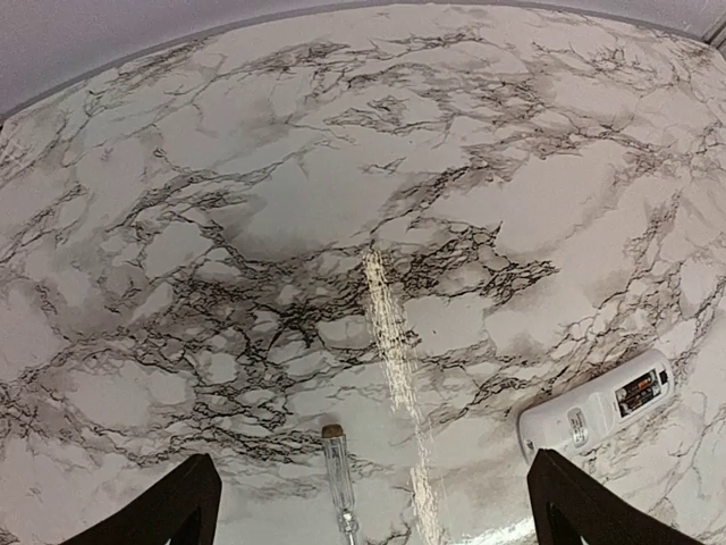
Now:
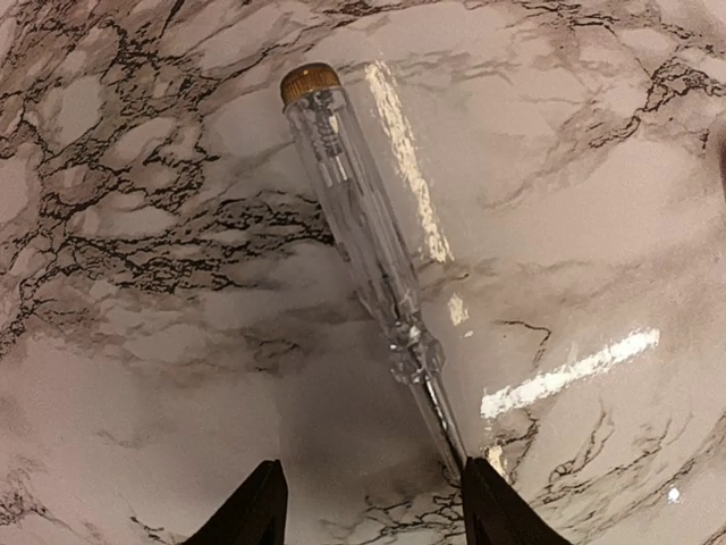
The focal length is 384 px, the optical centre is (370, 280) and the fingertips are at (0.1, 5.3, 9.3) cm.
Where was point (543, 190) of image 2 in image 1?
[416, 440]
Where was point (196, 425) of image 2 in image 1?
[263, 515]
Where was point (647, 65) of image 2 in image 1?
[478, 382]
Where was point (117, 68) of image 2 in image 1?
[245, 357]
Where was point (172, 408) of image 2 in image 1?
[253, 506]
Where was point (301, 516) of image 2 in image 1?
out of view
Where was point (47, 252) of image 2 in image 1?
[195, 428]
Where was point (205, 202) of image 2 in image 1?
[285, 429]
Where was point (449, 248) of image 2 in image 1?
[375, 459]
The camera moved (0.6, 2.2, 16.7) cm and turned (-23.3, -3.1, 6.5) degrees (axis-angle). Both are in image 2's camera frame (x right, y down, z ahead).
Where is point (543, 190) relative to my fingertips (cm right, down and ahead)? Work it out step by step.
Same point in image 1: (416, 440)
Lens distortion: large, but it has little effect on this depth
Without the rotation = (416, 440) rotated by (23.3, 3.1, -6.5) degrees = (441, 269)
Parallax in x = 441 - 543 = -102 px
Pixels from centre = 441 - 370 = 71 px
Depth = (focal length × move right - pixels from centre × move ahead) / parallax = (384 × 0.6 - 71 × 16.7) / (-102) = (230.4 - 1185.7) / (-102) = -955.3 / (-102) = 9.4 cm
Right of the camera ≈ 4.7 cm
Down from the camera ≈ -2.4 cm
Offset = (right, down, depth) - fingertips = (4.7, -2.4, 9.4) - (0.1, 5.3, 9.3) = (4.6, -7.7, 0.1) cm
Would the fingertips close on that exact spot? no
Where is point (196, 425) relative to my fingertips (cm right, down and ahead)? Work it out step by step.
Same point in image 1: (263, 515)
Lens distortion: large, but it has little effect on this depth
Without the rotation = (263, 515) rotated by (23.3, 3.1, -6.5) degrees = (314, 341)
Parallax in x = 314 - 196 = 118 px
Pixels from centre = 314 - 370 = -56 px
Depth = (focal length × move right - pixels from centre × move ahead) / parallax = (384 × 0.6 - (-56) × 16.7) / 118 = (230.4 - (-935.2)) / 118 = 1165.6 / 118 = 9.9 cm
Right of the camera ≈ -5.0 cm
Down from the camera ≈ 4.2 cm
Offset = (right, down, depth) - fingertips = (-5.0, 4.2, 9.9) - (0.1, 5.3, 9.3) = (-5.1, -1.1, 0.6) cm
Would the fingertips close on that exact spot? no
